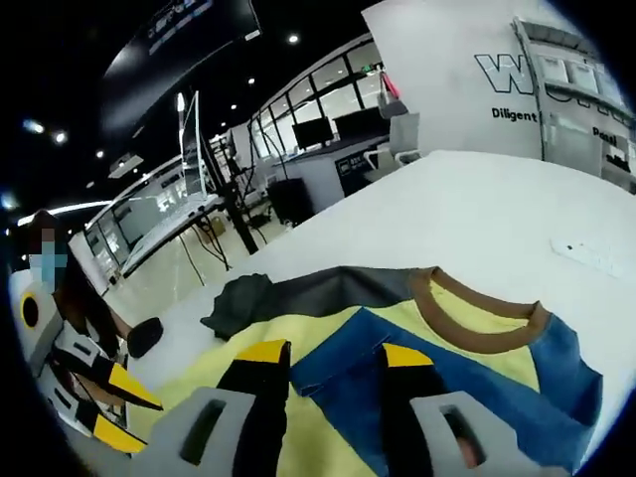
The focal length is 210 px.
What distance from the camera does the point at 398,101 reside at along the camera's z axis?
1.79m

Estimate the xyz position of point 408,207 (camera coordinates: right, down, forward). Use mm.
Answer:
(147, -78, 368)

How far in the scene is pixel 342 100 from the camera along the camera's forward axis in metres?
3.19

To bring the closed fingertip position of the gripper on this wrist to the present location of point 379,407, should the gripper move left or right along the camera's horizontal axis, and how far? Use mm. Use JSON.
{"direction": "right", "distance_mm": 22}

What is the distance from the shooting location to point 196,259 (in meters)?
2.75

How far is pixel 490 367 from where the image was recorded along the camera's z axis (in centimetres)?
10.1

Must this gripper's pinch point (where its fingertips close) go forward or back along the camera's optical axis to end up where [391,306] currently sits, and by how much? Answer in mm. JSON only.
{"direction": "forward", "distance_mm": 61}

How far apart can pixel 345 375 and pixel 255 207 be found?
12.888ft

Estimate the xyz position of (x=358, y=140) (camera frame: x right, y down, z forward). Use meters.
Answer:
(0.313, -1.217, 2.118)

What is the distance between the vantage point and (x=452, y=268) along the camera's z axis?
8.15 inches

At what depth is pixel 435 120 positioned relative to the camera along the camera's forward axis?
6.007 ft

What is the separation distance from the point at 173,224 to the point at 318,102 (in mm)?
4364

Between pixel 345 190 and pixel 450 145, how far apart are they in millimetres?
1369

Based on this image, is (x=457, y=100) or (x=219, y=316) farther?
(x=457, y=100)

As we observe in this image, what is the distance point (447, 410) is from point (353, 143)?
7.569 ft

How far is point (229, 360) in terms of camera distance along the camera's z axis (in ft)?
0.59

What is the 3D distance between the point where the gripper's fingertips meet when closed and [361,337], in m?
0.04

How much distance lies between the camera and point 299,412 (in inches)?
4.86

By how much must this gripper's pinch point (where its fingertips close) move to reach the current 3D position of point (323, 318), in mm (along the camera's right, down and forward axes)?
(-18, 14, 73)

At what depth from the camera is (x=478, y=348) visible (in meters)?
0.12

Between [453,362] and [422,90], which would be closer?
[453,362]

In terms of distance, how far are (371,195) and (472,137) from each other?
2.17 m

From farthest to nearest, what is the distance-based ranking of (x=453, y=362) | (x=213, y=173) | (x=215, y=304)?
(x=213, y=173), (x=215, y=304), (x=453, y=362)

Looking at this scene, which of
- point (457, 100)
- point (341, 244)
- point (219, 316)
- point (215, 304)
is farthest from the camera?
point (457, 100)

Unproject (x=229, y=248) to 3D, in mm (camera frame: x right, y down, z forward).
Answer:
(-1392, -3, 2656)

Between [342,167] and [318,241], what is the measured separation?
174.5cm

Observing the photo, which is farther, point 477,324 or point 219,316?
point 219,316
